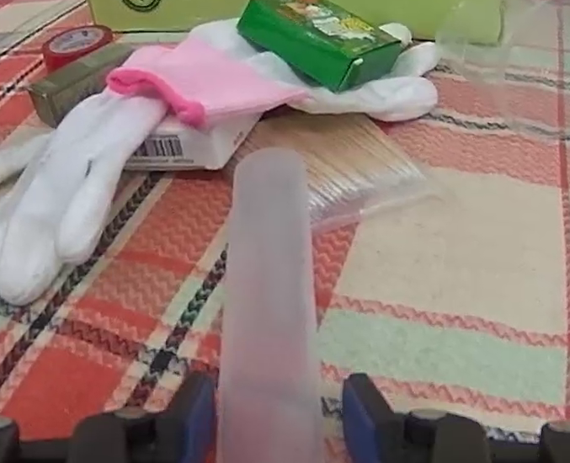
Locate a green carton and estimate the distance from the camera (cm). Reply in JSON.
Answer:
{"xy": [314, 39], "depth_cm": 27.7}

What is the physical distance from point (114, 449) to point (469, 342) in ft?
0.429

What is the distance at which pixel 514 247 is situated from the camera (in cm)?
21.5

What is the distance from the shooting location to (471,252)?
215 mm

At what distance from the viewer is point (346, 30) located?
0.962 feet

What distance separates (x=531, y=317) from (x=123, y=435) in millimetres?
145

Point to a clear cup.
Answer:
[545, 60]

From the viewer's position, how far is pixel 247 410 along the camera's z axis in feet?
0.443

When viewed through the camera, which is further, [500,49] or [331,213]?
[500,49]

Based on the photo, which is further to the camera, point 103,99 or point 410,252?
point 103,99

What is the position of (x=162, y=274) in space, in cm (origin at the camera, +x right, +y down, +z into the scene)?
(-4.3, 1.5, 21.9)

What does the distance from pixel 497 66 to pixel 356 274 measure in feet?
0.573

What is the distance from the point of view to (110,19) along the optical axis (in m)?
0.409

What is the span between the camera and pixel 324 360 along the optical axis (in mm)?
184

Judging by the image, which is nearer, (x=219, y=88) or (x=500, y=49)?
(x=219, y=88)

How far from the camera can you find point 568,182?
24.2 cm

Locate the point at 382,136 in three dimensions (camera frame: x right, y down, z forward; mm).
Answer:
(42, -41, 267)

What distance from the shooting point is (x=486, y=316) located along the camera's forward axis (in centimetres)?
19.2

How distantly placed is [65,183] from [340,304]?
111 mm

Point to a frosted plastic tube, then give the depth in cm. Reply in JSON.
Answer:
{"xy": [269, 311], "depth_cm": 15.5}
